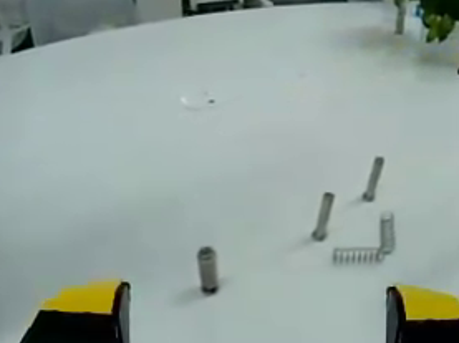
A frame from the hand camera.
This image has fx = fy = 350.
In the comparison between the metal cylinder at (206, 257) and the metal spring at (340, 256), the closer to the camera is the metal cylinder.
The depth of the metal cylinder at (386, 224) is 14 inches.
